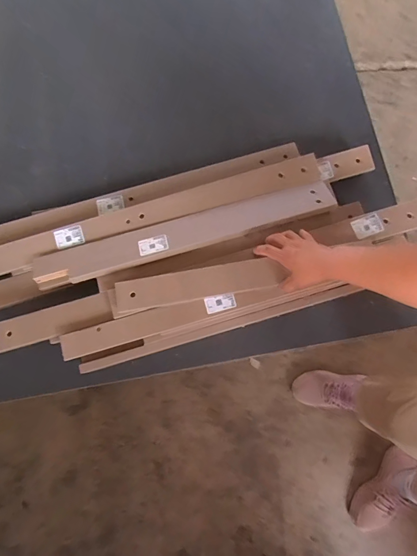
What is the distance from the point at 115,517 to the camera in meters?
1.128

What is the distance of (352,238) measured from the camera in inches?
28.69

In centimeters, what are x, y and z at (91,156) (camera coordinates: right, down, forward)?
(-30.8, -32.1, 89.9)

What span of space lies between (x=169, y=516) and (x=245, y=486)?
0.271m

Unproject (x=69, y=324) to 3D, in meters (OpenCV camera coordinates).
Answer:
(-0.294, 0.097, 0.719)

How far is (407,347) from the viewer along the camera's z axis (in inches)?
46.17

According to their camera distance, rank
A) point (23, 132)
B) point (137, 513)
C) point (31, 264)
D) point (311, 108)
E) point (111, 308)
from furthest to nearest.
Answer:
point (137, 513) > point (311, 108) > point (23, 132) > point (31, 264) > point (111, 308)

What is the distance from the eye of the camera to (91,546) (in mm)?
1113

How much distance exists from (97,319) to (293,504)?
920 millimetres

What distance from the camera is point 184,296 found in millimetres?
692

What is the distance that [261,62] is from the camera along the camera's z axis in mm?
981

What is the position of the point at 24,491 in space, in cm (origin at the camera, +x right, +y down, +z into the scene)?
(-60.9, 70.4, 112.8)

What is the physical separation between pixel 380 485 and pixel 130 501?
0.800 meters

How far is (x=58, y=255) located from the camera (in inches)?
29.58

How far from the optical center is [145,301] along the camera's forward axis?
2.242ft

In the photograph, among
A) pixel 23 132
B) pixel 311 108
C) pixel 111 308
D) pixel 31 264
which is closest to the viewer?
pixel 111 308

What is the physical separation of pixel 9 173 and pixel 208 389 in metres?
0.882

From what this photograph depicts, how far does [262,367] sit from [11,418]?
0.881 metres

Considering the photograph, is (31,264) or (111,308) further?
(31,264)

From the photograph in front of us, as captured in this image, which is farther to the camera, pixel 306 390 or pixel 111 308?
pixel 306 390

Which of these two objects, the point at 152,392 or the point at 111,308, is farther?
the point at 152,392

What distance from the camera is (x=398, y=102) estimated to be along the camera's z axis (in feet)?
4.937

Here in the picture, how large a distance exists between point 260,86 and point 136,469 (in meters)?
1.255
